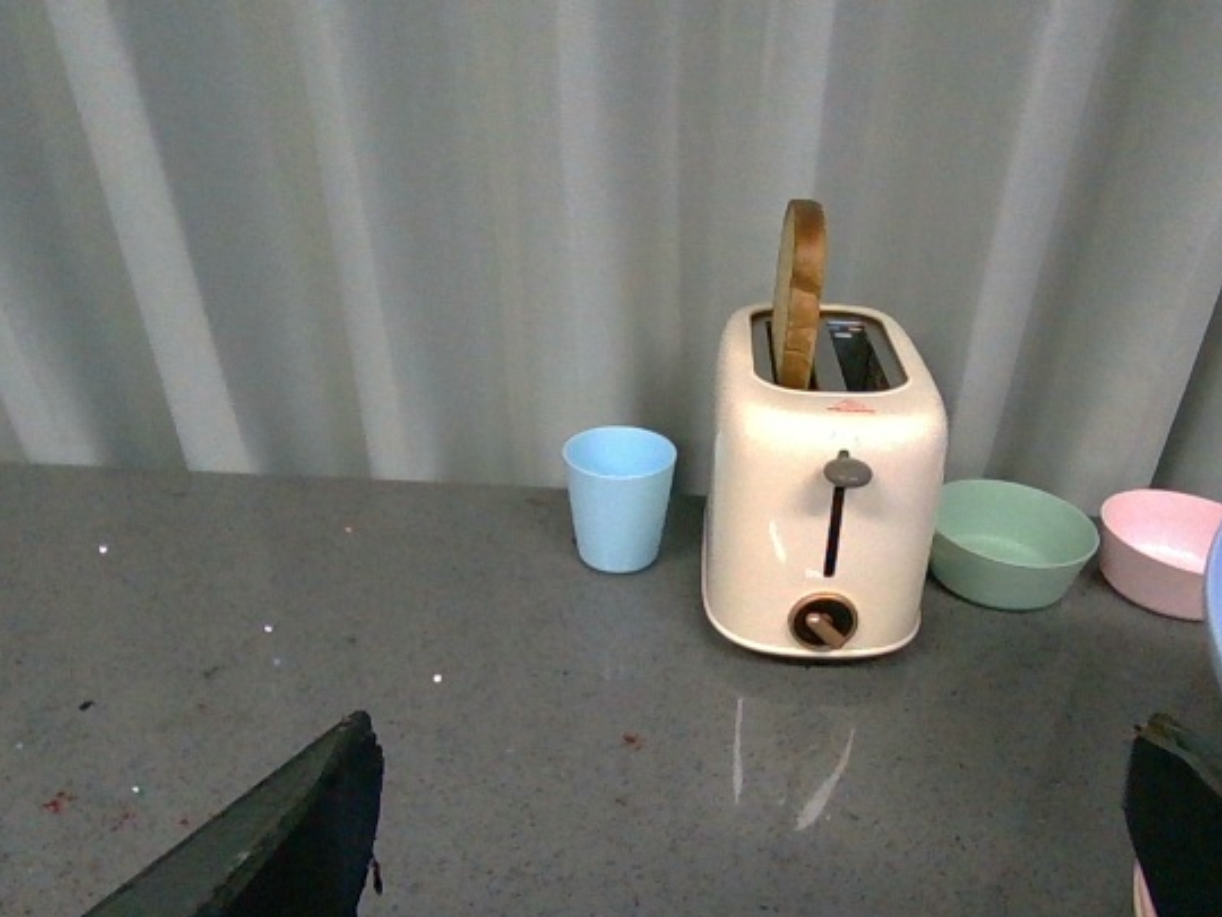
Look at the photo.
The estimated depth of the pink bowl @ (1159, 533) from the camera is 701 mm.
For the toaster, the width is 128 mm.
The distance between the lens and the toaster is 467 mm.
